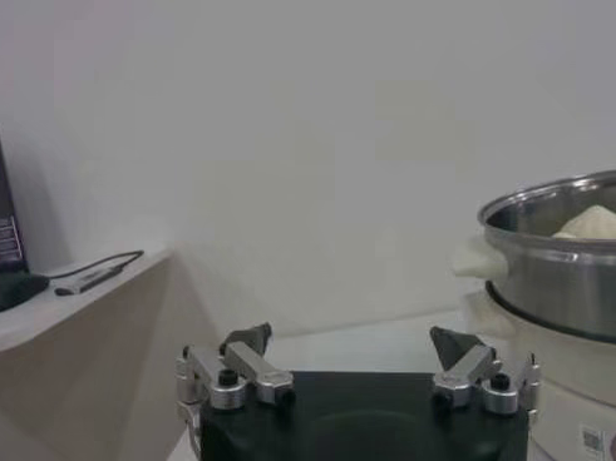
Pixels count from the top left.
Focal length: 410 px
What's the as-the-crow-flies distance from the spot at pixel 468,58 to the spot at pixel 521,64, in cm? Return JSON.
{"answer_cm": 7.8}
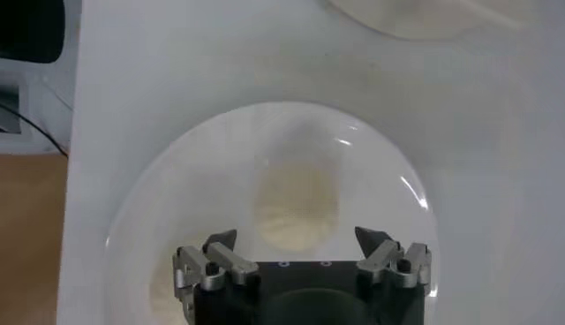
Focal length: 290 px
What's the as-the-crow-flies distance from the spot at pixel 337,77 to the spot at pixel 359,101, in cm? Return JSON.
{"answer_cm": 3.3}
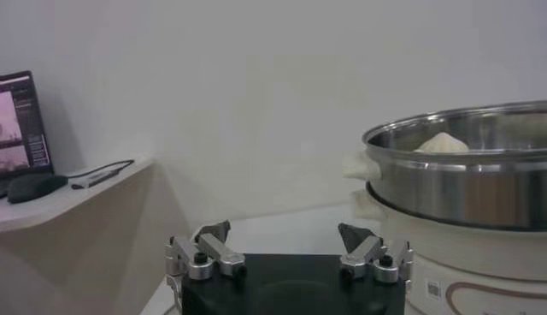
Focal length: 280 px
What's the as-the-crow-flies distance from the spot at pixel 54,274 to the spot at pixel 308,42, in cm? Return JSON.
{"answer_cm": 94.5}
